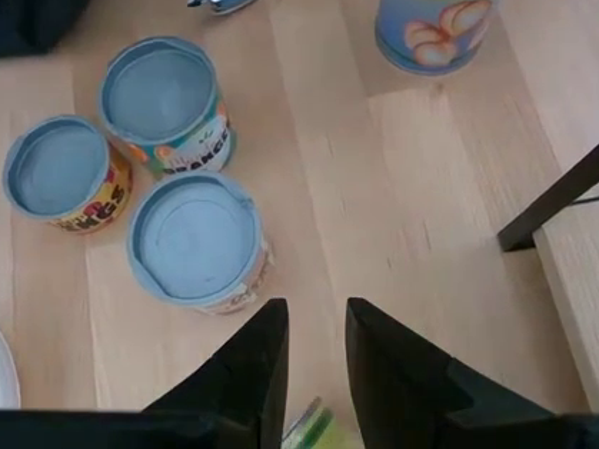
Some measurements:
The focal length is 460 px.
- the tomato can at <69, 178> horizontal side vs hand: left
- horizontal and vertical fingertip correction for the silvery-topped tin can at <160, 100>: left: 7 cm / up: 4 cm
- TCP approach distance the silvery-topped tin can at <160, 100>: 16 cm
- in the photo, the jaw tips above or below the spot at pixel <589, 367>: above
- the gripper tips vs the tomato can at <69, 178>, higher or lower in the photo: lower
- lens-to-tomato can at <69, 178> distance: 26 cm
